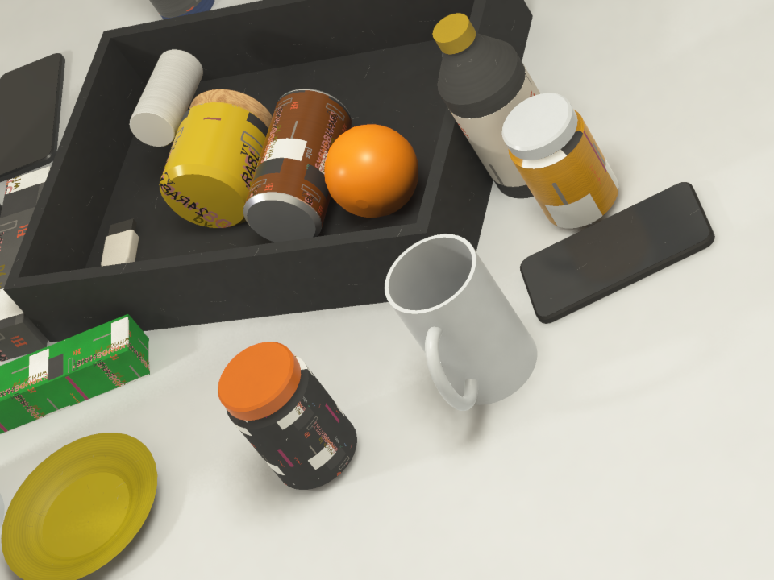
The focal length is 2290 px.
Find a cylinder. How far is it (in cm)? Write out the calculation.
Pixel: (166, 97)
Edges: (145, 143), (187, 53)
Apparent size = √((187 - 145)² + (143 - 53)²) = 99 px
Real size ≈ 9.0 cm
Depth = focal length · real size / apparent size = 2290 · 9.0 / 99 = 208.2 cm
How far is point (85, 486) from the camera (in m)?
1.833
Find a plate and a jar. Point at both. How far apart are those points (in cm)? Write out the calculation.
Plate: pixel (79, 507), depth ≈ 182.0 cm
Jar: pixel (559, 160), depth ≈ 171.4 cm
Gap across the image ≈ 46.1 cm
Depth gap = 182.0 - 171.4 = 10.6 cm
Distance = √(gap across the image² + depth gap²) = √(46.1² + 10.6²) = 47.3 cm
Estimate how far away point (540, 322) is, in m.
1.730
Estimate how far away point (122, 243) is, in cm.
198.5
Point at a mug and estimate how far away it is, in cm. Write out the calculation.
Pixel: (463, 327)
Edges: (409, 247), (506, 396)
Apparent size = √((506 - 409)² + (396 - 247)²) = 178 px
Real size ≈ 13.2 cm
Depth = focal length · real size / apparent size = 2290 · 13.2 / 178 = 169.8 cm
